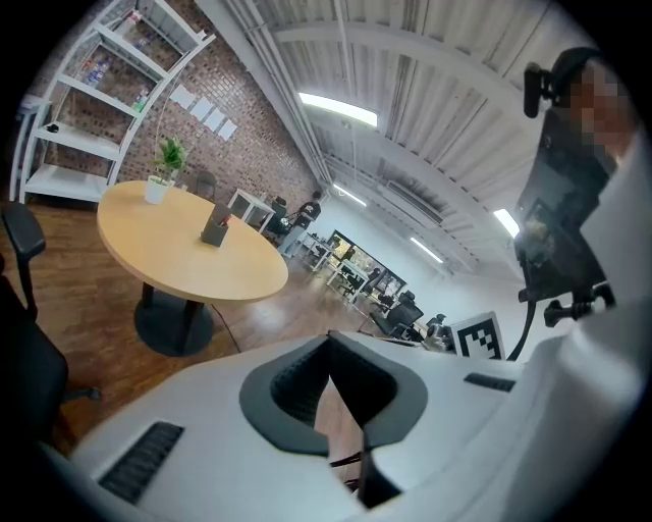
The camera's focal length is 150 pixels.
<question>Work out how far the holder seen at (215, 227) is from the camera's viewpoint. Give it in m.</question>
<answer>0.53 m.</answer>
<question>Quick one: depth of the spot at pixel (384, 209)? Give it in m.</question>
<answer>4.56 m.</answer>
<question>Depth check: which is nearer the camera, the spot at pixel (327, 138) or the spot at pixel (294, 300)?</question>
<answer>The spot at pixel (294, 300).</answer>
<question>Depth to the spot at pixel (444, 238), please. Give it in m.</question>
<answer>3.41 m.</answer>
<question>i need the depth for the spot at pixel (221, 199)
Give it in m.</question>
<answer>2.44 m.</answer>
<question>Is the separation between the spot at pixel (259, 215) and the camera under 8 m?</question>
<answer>Yes.</answer>
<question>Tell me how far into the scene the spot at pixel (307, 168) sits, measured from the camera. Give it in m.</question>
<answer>4.13 m.</answer>
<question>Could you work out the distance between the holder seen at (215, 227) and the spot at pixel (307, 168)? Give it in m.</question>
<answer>4.42 m.</answer>
